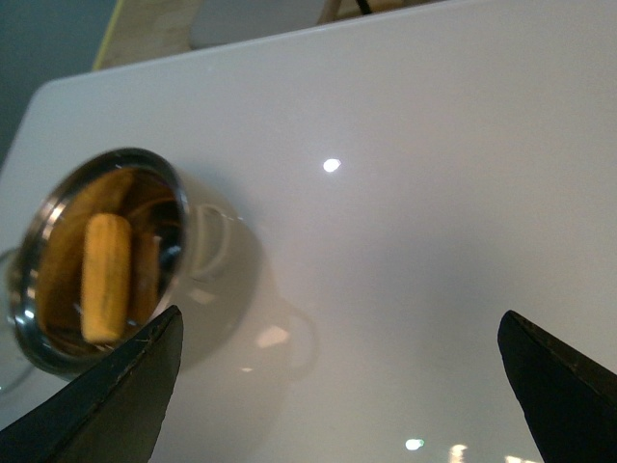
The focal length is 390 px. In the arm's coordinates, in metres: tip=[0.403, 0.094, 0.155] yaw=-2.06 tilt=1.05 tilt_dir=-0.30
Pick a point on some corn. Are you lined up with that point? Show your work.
Corn: at (104, 275)
Where the gripper would land if it went straight down: (417, 410)
Offset right in the image ≈ -0.318 m
Offset up in the image ≈ 0.135 m
Image right, in the arm's axes = (cos(yaw), sin(yaw)) = (cos(-2.06), sin(-2.06)) = (-0.470, -0.883)
Image up, in the arm's axes = (-sin(yaw), cos(yaw)) = (0.883, -0.470)
Move = offset right · image right + offset up · image up = -0.318 · (-0.470, -0.883) + 0.135 · (0.883, -0.470) = (0.269, 0.217) m
New position = tip + move = (0.403, 0.094) + (0.269, 0.217) = (0.672, 0.311) m
Distance to move = √(0.269² + 0.217²) = 0.346 m
Lined up (within 0.02 m)? 0.346 ≥ 0.02, so no
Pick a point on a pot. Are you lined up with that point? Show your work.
Pot: at (207, 242)
Where the gripper would land if it went straight down: (417, 410)
Offset right in the image ≈ -0.168 m
Offset up in the image ≈ 0.138 m
Image right, in the arm's axes = (cos(yaw), sin(yaw)) = (cos(-2.06), sin(-2.06)) = (-0.470, -0.883)
Image up, in the arm's axes = (-sin(yaw), cos(yaw)) = (0.883, -0.470)
Move = offset right · image right + offset up · image up = -0.168 · (-0.470, -0.883) + 0.138 · (0.883, -0.470) = (0.201, 0.083) m
New position = tip + move = (0.403, 0.094) + (0.201, 0.083) = (0.604, 0.177) m
Distance to move = √(0.201² + 0.083²) = 0.217 m
Lined up (within 0.02 m)? 0.217 ≥ 0.02, so no
